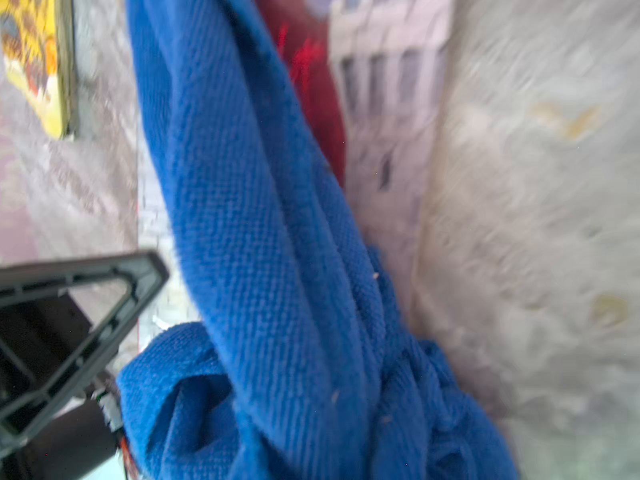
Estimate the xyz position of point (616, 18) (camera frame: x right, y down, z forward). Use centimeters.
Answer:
(7.4, -5.1, 5.9)

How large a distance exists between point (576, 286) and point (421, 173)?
0.06 meters

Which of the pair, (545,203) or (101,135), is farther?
(101,135)

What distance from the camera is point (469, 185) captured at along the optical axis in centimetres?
8.0

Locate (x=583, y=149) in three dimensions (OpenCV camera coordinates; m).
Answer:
(0.072, -0.023, 0.066)

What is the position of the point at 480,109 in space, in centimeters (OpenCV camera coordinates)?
(4.7, -3.6, 7.5)

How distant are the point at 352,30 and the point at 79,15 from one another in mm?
153

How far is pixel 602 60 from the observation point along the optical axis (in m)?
0.06

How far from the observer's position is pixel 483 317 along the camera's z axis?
8.5cm

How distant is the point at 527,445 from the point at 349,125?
0.386 feet

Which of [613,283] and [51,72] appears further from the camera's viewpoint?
[51,72]

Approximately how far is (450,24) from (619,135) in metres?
0.05

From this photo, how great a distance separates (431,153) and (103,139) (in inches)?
6.33

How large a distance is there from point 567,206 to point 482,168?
2.5 centimetres

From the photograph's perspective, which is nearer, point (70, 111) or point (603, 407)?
point (603, 407)

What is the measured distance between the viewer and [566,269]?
7.3 cm

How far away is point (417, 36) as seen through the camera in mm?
75

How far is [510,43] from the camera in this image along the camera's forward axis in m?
0.07

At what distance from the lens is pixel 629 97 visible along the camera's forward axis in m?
0.06

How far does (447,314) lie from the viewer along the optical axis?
0.09 m

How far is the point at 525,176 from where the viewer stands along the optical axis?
73mm
